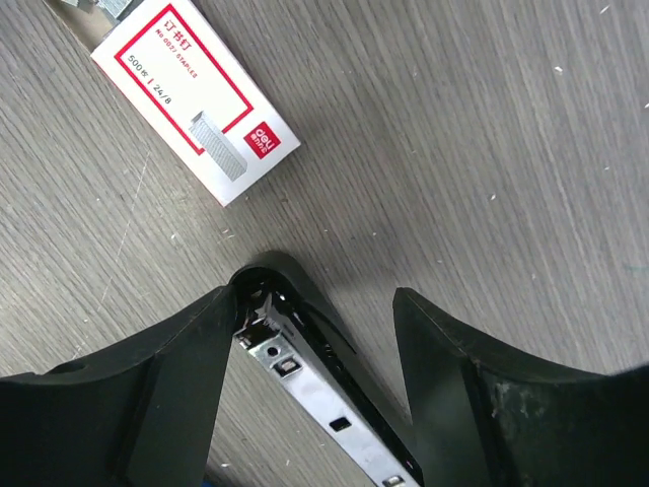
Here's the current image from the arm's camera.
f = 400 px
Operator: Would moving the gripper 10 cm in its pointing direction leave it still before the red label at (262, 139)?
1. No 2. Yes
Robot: 1.
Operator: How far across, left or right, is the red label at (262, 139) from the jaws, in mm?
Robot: 19 mm to the left.
